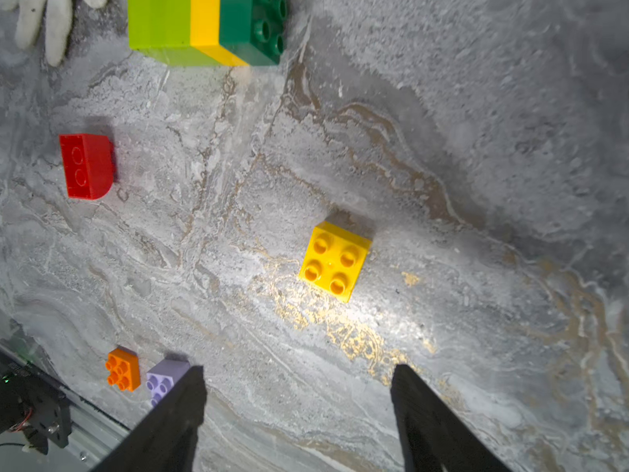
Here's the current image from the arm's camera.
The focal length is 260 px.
Question: Which is closer to the gripper's fingertips, the yellow square brick @ (337, 249) or the lilac brick @ (167, 371)?
Answer: The yellow square brick

Question: In this photo, is the glove on the right or the left side of the gripper?
Answer: Left

Question: Should the yellow square brick @ (337, 249) go down or up in the frame in order to reach the glove?
Answer: Up

Question: Would getting the glove to the yellow square brick @ (337, 249) involve moving it closer to the camera or farther from the camera?
Answer: Closer

